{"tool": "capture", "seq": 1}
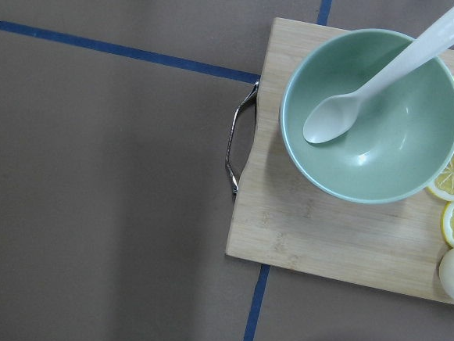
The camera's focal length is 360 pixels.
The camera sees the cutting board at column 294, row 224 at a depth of 0.356 metres.
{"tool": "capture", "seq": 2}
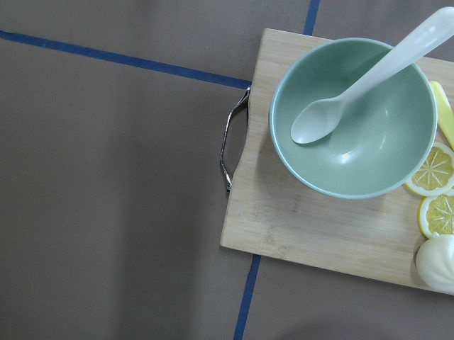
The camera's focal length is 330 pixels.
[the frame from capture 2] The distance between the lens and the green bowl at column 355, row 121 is 0.328 metres.
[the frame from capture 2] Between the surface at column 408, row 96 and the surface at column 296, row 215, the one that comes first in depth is the surface at column 408, row 96.
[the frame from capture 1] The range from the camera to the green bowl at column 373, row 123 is 0.330 metres.
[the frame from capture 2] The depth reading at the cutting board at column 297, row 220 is 0.353 metres.
